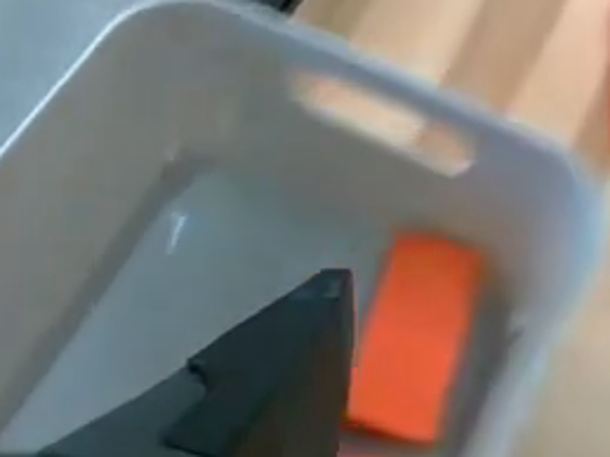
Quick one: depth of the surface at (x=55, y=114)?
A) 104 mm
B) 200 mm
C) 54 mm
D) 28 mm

B

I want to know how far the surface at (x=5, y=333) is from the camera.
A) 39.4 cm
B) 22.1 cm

B

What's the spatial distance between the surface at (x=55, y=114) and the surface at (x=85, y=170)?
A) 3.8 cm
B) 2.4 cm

B

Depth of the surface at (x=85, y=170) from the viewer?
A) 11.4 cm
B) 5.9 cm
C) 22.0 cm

C

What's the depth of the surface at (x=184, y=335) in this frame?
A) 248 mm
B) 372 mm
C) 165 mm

A

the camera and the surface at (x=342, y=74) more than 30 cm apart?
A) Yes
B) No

B

